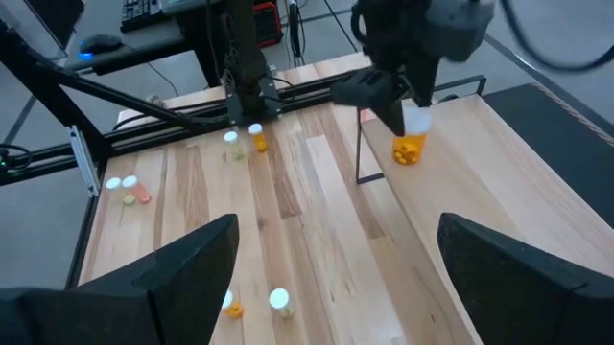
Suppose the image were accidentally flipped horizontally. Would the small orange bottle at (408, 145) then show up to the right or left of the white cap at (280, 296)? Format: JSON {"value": "left"}
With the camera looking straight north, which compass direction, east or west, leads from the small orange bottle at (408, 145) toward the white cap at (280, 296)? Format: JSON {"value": "west"}
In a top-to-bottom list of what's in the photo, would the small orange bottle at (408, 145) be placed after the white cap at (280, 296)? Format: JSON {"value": "no"}
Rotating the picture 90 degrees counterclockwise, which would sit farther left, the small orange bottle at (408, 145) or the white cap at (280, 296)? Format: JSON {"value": "the small orange bottle"}
